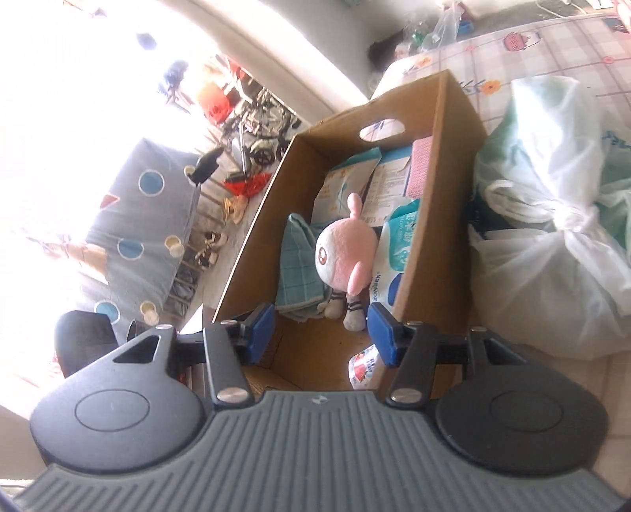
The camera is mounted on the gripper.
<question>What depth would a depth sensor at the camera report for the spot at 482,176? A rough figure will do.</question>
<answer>24 cm.</answer>
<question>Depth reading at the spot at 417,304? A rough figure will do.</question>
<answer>22 cm.</answer>
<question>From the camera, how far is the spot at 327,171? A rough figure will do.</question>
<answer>55 cm.</answer>
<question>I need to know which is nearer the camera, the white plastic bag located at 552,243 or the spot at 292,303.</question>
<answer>The white plastic bag located at 552,243.</answer>
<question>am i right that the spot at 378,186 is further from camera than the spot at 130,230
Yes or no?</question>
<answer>No.</answer>
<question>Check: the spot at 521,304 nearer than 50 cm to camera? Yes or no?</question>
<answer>Yes.</answer>
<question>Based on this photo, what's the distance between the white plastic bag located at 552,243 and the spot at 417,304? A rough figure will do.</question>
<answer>12 cm.</answer>
